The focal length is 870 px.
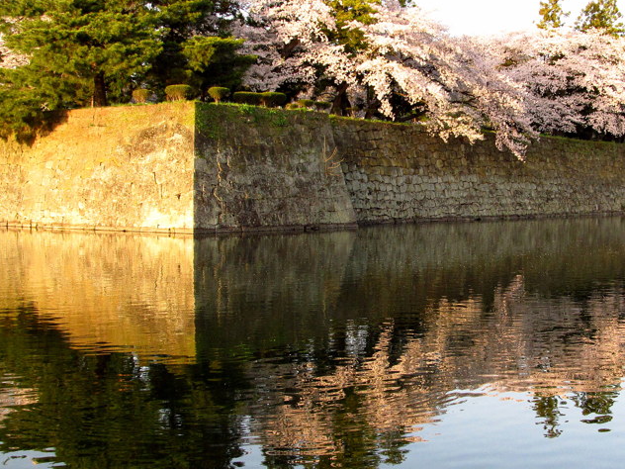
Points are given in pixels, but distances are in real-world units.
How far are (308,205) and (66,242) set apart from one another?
6943 millimetres

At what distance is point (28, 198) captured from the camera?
24818 millimetres

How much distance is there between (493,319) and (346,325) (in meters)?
1.60

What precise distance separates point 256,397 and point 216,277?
6.84 meters

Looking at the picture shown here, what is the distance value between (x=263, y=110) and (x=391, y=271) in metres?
10.4

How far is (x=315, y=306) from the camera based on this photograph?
999cm

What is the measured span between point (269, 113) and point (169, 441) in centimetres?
1862

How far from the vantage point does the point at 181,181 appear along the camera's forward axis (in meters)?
21.0

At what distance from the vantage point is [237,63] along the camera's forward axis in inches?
989

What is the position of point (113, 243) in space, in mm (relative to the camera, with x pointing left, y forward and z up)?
(4151, 18587, -197)

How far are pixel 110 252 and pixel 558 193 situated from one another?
23.0 metres

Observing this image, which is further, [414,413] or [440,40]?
[440,40]

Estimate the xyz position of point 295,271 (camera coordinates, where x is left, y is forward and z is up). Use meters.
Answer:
(0.26, 13.54, -0.58)

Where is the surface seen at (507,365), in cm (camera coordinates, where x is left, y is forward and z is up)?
(-157, 689, -106)

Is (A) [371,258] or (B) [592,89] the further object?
(B) [592,89]

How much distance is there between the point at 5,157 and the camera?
84.3 feet

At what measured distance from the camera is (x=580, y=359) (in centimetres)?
710

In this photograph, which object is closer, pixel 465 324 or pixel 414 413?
pixel 414 413

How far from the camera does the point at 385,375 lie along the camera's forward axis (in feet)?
21.5

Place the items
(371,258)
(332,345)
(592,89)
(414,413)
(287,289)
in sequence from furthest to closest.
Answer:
(592,89)
(371,258)
(287,289)
(332,345)
(414,413)

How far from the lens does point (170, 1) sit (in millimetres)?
24298

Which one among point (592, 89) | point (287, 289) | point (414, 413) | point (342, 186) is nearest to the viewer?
point (414, 413)

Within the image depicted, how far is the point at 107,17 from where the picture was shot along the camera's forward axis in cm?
2188
